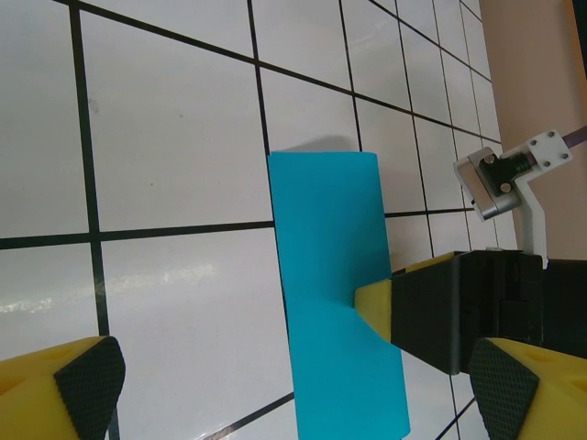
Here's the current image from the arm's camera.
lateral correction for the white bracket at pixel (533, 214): Right
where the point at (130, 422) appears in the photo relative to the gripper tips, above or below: Below
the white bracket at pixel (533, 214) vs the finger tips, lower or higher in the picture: Higher
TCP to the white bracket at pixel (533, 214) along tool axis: 11.6 centimeters
